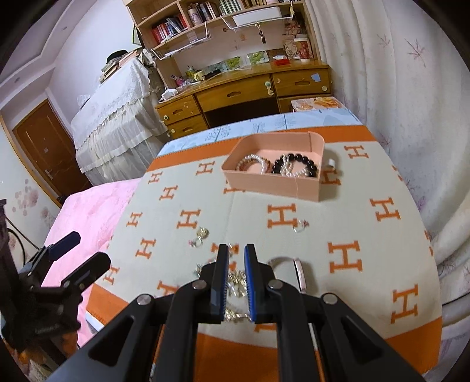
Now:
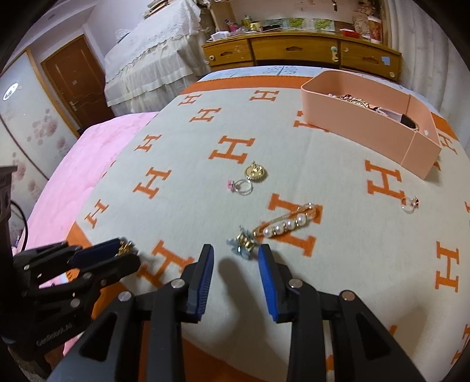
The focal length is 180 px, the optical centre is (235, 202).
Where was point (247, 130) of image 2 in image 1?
[195, 203]
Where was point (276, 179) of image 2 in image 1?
[213, 234]
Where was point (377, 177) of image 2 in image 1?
[276, 215]
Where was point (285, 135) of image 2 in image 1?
[218, 202]
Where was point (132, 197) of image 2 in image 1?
[135, 259]
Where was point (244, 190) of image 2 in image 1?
[198, 244]
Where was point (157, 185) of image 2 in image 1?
[150, 250]
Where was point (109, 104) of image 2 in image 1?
[82, 171]
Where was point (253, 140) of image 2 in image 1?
[200, 210]
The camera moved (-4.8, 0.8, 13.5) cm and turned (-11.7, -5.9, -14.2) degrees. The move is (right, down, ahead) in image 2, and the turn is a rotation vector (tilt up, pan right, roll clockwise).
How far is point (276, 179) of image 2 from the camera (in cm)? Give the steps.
In image 1: (213, 234)
Lens distortion: small
With the camera's turn undone = (213, 234) rotated by (11.7, 5.9, 14.2) degrees = (229, 193)
Parallax in x = 229 - 276 = -47 px
Pixels from centre = 229 - 235 = -6 px
Depth = (focal length × move right - pixels from centre × move ahead) / parallax = (180 × (-4.8) - (-6) × 13.5) / (-47) = (-864 - (-81)) / (-47) = -783 / (-47) = 16.7 cm
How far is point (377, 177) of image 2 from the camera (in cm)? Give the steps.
In image 1: (276, 215)
Lens distortion: too large to triangulate
Depth by eye ≈ 13.4 cm
